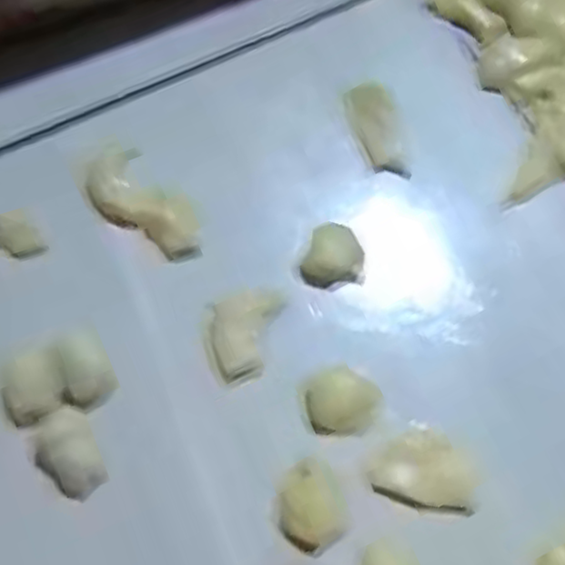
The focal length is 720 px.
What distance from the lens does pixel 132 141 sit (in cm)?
50.4

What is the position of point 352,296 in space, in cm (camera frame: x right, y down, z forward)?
(4.6, 0.9, 46.3)

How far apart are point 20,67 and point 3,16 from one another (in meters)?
0.056

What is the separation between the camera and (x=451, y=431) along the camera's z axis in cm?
43.6

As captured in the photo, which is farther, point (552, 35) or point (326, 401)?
point (552, 35)

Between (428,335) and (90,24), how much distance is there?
338 mm

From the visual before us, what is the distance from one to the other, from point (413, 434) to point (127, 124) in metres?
0.285

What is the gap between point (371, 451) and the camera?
1.398 feet

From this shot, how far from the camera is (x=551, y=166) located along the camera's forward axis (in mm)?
486

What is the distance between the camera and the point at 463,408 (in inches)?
17.35

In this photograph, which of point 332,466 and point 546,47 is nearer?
point 332,466

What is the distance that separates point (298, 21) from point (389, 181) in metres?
0.157

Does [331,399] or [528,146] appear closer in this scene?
[331,399]

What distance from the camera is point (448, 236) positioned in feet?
1.569

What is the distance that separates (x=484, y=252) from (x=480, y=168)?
0.062 metres

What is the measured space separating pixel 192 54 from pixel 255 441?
28.3 cm

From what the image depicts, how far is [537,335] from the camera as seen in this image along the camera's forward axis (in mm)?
452

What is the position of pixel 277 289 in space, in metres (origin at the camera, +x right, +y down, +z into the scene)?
(-0.002, 0.004, 0.459)

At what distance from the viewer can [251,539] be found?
1.415 feet

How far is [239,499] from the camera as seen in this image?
442mm

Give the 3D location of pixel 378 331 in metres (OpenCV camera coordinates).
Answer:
(0.062, 0.031, 0.457)
